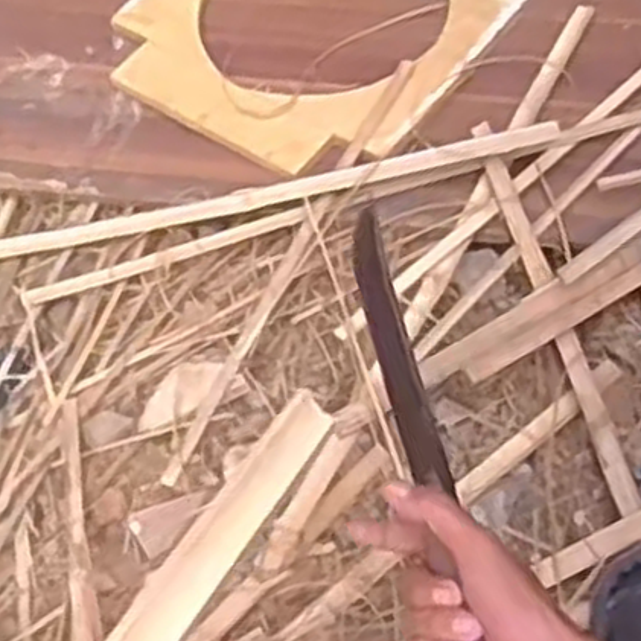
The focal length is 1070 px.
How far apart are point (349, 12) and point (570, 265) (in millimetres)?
481

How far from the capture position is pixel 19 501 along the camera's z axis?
1.100 meters

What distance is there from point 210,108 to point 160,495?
477 millimetres

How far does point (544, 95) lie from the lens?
1240mm

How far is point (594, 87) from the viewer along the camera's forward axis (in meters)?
1.227

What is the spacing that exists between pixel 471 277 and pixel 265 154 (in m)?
0.285

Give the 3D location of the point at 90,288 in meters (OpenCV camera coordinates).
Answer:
(-0.254, -0.037, 1.209)

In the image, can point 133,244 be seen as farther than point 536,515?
Yes

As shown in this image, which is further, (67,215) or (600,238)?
(67,215)

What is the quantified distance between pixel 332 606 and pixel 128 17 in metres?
0.815

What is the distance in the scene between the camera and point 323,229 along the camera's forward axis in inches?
45.54

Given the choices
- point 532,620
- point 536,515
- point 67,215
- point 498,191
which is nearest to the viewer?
point 532,620

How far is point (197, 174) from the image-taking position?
126.4 centimetres

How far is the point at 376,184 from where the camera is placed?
1.181 m

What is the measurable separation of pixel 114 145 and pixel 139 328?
26.3 cm

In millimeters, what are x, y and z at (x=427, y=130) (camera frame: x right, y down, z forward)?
(125, -223, 1239)

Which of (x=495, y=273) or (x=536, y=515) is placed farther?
(x=495, y=273)

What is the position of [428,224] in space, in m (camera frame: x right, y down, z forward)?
(0.119, -0.106, 1.168)

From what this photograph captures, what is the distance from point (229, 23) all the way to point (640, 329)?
2.113 ft

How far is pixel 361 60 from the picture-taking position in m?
1.305

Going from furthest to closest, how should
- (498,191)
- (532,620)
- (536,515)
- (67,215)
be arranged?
(67,215) > (498,191) > (536,515) > (532,620)

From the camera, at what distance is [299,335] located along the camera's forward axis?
1.175 metres

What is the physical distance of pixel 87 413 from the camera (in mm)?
1124
